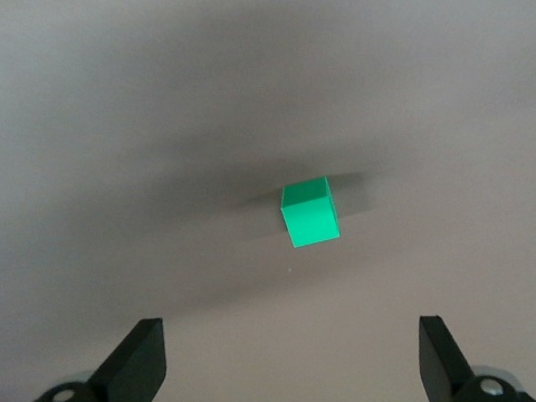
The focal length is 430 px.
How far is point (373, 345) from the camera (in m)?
0.41
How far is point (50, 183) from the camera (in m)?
0.33
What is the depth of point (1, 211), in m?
0.34
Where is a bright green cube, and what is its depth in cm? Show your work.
Pixel: (309, 213)
Opposite edges: (301, 182), (316, 241)
Size in pixels = √((316 − 301)² + (241 − 182)²) = 61 px
Real size ≈ 4.7 cm
Depth = focal length × real size ÷ size in pixels = 430 × 4.7 ÷ 61 = 33.1 cm
